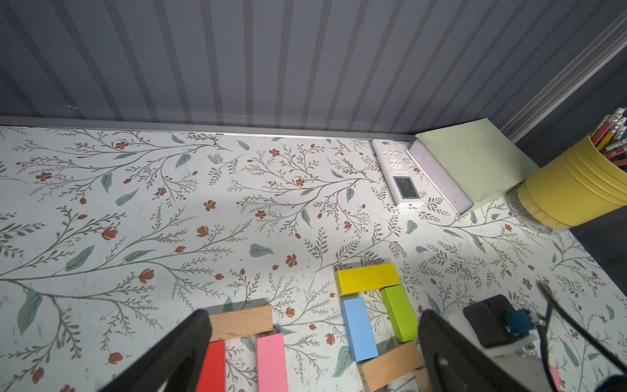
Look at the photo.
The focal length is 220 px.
### The plain tan block located at [238, 324]: offset from the fingertips, in the hand frame (mm)? Digits only. Use signs: + is left and down and forward.
[+81, +138, +92]

### how much do i slide the jaws over and up or down so they're lined up on the pink block located at [271, 350]
I need it in mm. Digits only. Count left and down as positive.
[+44, +154]

### Shift the hand to face the light blue block located at [362, 345]: how much over and up or down (mm)? Digits only. Count left and down as positive.
[-57, +172]

### By how much should the gripper move forward to bring its tips level with the light blue block located at [362, 345] (mm)? Digits only.
91

